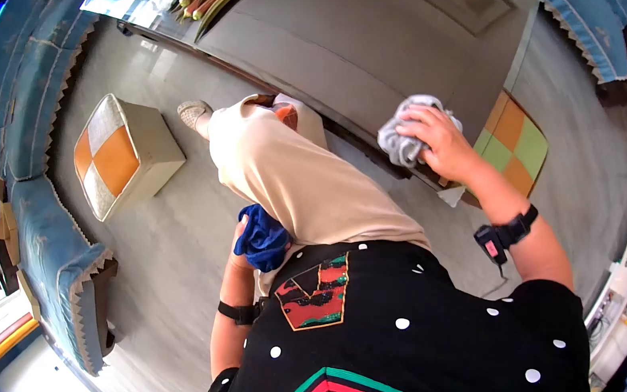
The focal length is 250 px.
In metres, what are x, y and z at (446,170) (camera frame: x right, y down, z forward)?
(0.198, -0.039, 0.327)

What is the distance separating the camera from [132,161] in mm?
606

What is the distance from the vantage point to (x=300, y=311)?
0.249 metres

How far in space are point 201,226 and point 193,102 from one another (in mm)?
524

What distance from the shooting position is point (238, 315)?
38.9 centimetres

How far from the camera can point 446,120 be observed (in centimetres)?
33.6

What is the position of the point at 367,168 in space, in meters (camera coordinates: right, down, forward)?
(0.197, -0.100, 0.877)

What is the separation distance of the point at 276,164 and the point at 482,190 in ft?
0.970

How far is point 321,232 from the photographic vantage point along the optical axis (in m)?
0.388

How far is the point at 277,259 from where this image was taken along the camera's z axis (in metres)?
0.406

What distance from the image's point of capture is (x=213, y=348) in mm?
346

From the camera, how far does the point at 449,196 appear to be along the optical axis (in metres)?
0.413

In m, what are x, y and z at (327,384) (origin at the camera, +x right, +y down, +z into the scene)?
(0.008, 0.149, 0.152)

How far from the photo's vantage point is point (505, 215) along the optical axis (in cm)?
28.1
